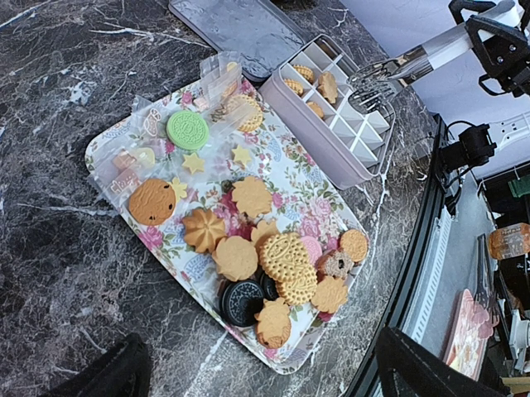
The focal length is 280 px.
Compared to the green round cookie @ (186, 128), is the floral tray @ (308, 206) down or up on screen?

Down

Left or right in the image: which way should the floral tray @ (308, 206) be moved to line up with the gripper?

Left

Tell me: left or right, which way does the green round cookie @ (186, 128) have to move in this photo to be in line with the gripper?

Right

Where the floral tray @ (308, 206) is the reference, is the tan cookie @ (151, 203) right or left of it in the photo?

Left

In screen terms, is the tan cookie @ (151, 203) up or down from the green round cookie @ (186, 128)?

Down

